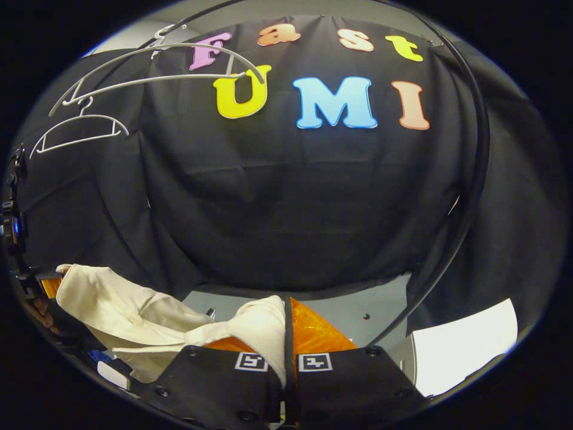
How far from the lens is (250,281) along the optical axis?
1.167m

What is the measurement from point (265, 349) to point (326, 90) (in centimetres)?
90.9

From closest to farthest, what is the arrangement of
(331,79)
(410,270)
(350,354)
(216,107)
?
(350,354), (331,79), (216,107), (410,270)

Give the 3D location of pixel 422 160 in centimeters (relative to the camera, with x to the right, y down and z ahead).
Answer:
(64.7, -29.8, 70.0)

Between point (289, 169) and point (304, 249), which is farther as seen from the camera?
point (304, 249)

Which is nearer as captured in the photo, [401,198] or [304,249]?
[401,198]

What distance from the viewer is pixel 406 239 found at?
931 mm

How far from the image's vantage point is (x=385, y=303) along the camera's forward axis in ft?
3.415

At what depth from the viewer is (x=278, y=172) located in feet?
2.742

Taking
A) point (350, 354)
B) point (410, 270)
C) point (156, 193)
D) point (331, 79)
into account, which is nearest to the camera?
point (350, 354)

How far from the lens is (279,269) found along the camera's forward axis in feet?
3.580

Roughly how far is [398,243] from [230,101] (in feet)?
4.030

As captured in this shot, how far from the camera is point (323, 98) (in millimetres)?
661

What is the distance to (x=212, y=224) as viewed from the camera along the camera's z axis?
3.336 ft

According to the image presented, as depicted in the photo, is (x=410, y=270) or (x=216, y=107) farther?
(x=410, y=270)

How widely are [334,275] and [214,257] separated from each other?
0.750 meters

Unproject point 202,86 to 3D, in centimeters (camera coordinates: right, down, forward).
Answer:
(-43.5, -76.5, 70.0)

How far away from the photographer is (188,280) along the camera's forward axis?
115.2 cm

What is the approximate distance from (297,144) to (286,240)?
0.552 m

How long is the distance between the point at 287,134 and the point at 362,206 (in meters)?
0.506

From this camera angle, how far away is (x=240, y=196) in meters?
0.912

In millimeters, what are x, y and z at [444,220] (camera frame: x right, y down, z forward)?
(891, 25, 803)

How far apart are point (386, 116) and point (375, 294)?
4.029 feet
